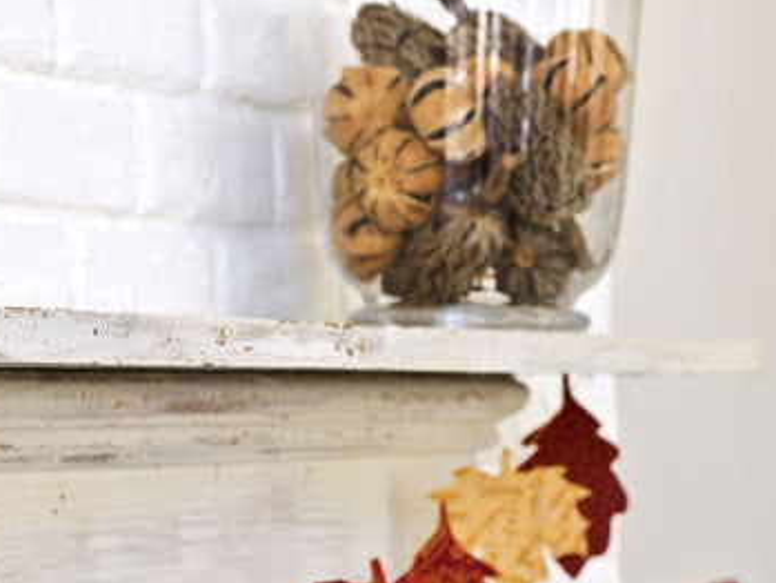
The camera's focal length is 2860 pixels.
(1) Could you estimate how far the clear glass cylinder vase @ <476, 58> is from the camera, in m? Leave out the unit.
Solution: 1.620
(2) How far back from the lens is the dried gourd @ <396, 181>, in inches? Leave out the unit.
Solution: 64.4
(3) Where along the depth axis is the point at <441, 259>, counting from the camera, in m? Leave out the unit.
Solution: 1.641
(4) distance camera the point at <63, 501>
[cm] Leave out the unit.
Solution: 155.1
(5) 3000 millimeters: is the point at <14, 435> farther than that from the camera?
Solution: No.
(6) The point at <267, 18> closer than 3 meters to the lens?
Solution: Yes.
